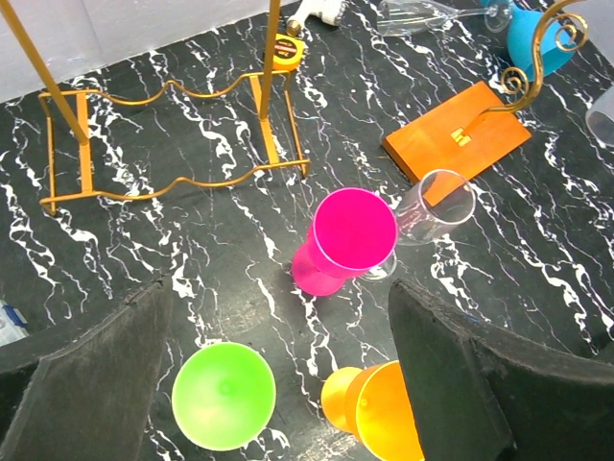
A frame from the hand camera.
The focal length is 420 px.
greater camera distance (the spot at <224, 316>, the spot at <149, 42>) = spot at <149, 42>
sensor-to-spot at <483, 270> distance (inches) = 23
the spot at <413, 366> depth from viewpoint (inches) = 5
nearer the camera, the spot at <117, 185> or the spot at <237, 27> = spot at <117, 185>
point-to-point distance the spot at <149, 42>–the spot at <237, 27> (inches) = 6
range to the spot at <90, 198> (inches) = 21
